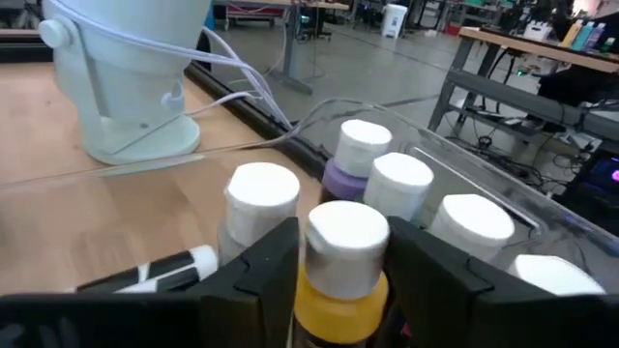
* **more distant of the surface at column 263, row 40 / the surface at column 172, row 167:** the surface at column 263, row 40
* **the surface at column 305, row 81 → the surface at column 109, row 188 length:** 298.2 cm
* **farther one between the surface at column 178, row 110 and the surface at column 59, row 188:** the surface at column 178, row 110
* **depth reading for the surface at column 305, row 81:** 308.2 cm
